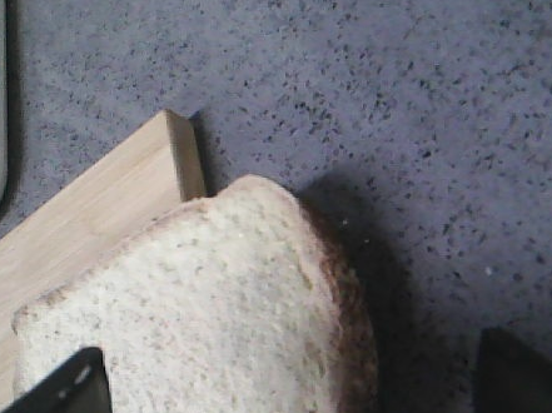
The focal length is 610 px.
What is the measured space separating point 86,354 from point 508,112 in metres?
0.14

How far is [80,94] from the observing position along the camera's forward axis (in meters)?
0.35

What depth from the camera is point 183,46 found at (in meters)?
0.30

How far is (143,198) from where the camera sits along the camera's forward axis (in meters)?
0.25

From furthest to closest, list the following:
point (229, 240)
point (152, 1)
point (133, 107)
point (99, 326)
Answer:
point (152, 1)
point (133, 107)
point (99, 326)
point (229, 240)

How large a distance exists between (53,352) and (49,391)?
138 millimetres

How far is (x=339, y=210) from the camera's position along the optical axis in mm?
207

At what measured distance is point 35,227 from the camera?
292 mm

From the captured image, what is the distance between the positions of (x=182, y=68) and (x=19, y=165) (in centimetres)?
13.1

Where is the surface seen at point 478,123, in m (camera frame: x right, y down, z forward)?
(0.061, -0.025, 0.186)

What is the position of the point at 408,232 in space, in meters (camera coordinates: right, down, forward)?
(0.041, 0.008, 0.188)

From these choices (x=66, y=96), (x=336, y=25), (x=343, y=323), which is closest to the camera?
(x=343, y=323)

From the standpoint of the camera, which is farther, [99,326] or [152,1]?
[152,1]

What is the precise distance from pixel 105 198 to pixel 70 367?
0.17 m

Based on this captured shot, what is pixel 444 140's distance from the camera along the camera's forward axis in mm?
191

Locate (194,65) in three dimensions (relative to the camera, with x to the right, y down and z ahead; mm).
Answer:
(-38, -65, 288)

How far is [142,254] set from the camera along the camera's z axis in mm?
210

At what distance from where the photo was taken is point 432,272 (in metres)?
0.18

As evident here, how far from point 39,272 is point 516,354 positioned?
229 mm

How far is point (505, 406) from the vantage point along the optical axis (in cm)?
10.0

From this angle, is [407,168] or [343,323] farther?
[407,168]

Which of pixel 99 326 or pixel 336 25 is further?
pixel 336 25

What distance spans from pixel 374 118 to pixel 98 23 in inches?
8.55
